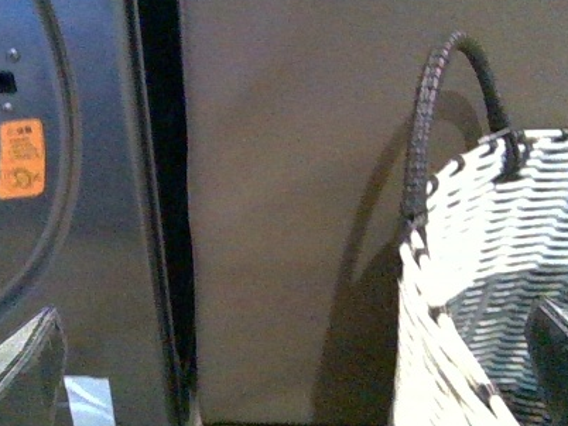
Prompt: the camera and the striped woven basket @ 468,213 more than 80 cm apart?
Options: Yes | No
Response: No

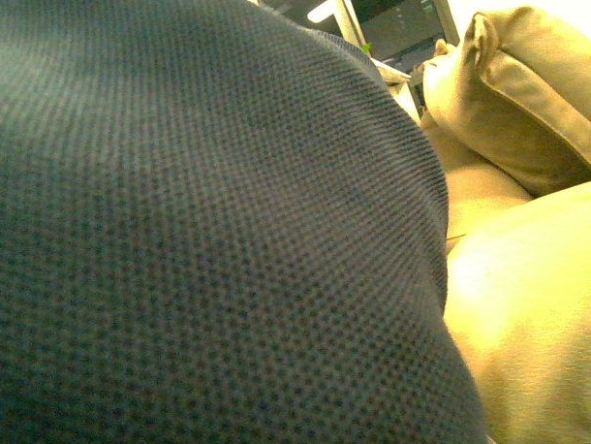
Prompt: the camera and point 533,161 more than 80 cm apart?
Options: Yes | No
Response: No

